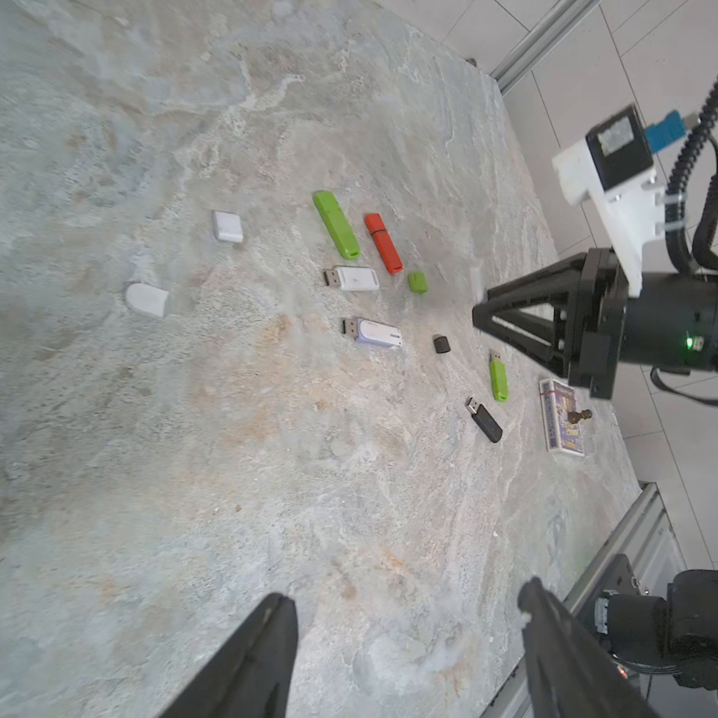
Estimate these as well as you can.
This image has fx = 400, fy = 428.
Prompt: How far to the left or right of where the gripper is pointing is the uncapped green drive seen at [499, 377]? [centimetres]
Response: 9.6 right

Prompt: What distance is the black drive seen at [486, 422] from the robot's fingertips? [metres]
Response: 0.319

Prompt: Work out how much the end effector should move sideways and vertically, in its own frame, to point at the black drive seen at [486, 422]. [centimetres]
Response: 7.4 right, then 13.4 down

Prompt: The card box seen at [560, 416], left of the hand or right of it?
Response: right

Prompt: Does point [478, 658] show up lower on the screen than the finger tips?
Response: yes

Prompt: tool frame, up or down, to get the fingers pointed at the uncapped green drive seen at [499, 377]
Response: down

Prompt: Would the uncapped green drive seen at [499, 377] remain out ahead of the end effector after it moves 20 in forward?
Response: no

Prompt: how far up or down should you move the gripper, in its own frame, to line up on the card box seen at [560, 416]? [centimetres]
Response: 17.7 down

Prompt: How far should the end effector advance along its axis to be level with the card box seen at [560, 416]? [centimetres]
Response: 35.9

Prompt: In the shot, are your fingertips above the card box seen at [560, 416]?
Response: no

